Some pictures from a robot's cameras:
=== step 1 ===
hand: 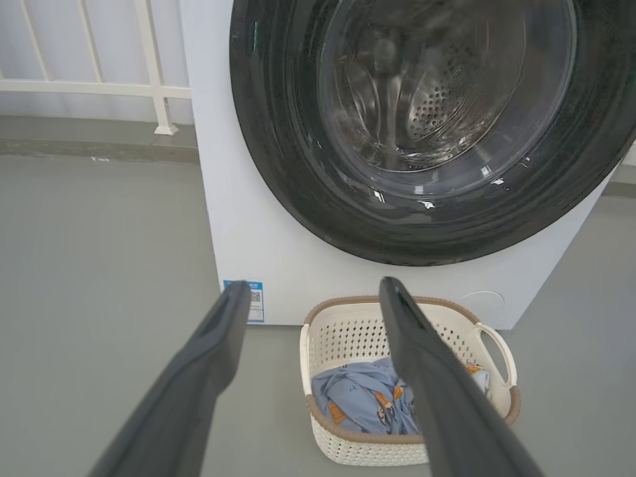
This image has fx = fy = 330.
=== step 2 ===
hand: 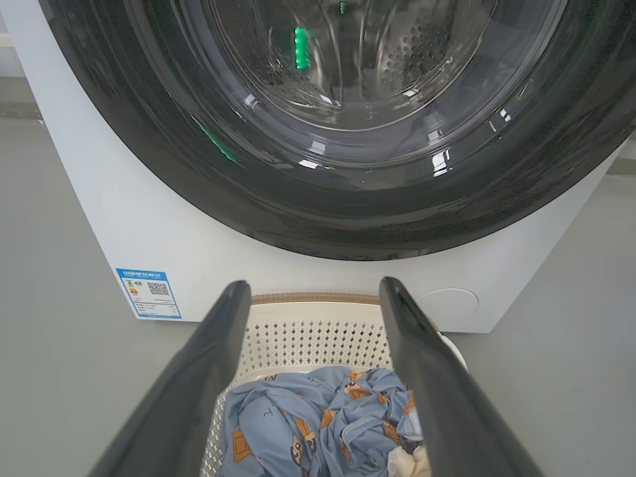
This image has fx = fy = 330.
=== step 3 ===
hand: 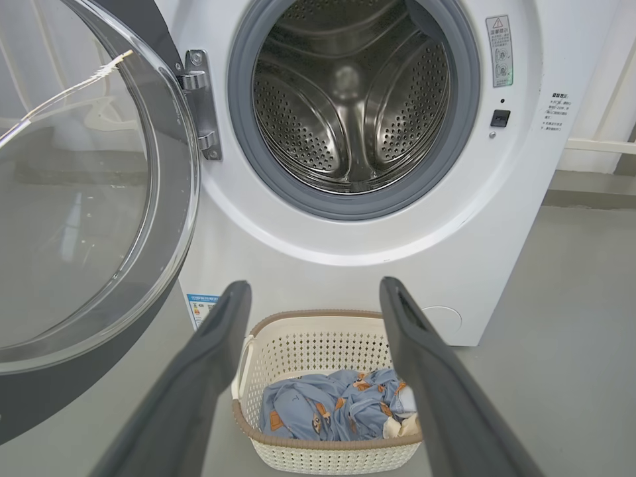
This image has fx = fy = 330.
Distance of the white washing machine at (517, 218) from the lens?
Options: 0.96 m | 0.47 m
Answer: 0.47 m
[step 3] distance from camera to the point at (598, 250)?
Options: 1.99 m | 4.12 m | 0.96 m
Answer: 0.96 m
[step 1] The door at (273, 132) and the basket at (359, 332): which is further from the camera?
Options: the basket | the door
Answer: the basket
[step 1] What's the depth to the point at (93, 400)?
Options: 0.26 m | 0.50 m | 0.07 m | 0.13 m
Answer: 0.50 m
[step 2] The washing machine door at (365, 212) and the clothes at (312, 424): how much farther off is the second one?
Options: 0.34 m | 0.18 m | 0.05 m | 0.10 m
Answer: 0.05 m
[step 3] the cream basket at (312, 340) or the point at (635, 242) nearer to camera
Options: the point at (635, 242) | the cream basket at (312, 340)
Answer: the cream basket at (312, 340)
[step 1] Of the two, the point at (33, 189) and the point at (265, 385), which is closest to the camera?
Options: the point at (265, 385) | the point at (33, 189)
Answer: the point at (265, 385)
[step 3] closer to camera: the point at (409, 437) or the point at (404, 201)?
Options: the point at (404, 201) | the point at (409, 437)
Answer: the point at (409, 437)
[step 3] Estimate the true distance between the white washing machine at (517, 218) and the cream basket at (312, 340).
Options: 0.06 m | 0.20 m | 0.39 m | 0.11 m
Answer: 0.39 m
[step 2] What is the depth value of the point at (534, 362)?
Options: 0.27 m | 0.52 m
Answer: 0.52 m
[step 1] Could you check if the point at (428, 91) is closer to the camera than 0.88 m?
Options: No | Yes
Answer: Yes
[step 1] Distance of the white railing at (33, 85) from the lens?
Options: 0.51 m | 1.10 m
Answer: 1.10 m
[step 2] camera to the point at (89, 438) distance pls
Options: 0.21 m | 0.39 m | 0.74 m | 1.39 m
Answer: 0.39 m
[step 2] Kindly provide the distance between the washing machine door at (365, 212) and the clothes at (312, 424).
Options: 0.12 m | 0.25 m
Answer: 0.25 m
